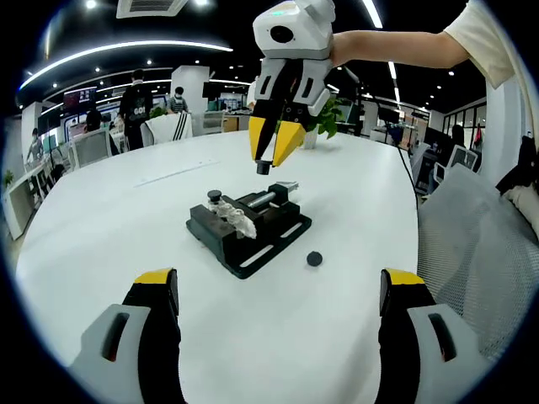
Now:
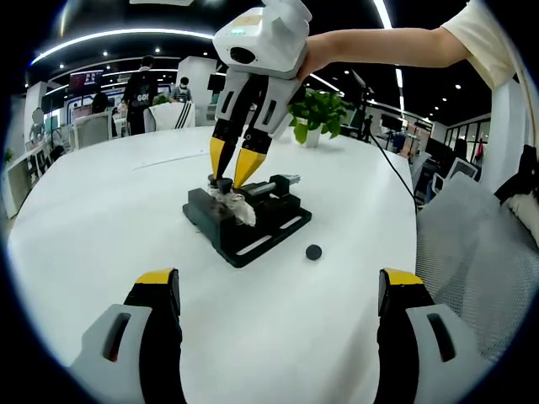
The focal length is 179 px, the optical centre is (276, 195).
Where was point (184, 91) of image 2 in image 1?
[180, 101]
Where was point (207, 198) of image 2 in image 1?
[208, 214]
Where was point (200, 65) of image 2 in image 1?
[193, 73]
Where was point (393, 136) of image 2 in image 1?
[391, 128]
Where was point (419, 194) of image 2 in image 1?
[422, 185]
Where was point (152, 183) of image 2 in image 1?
[154, 199]
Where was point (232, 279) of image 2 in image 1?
[237, 291]
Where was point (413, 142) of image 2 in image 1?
[412, 133]
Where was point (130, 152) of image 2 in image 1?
[131, 169]
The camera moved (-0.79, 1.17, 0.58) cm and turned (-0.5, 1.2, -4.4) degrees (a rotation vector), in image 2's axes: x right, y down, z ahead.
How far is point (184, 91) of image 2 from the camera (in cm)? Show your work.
Match in image 1: (180, 101)
Lens distortion: too large to triangulate
Depth by eye: about 293.7 cm
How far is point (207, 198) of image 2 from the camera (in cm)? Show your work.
Match in image 1: (208, 214)
Lens distortion: small
Without the rotation = (208, 214) rotated by (0.5, -1.2, 4.4) degrees = (203, 207)
Shift in y = 207 - 198 = 9 px, too small to triangulate
Depth by eye: about 20.1 cm
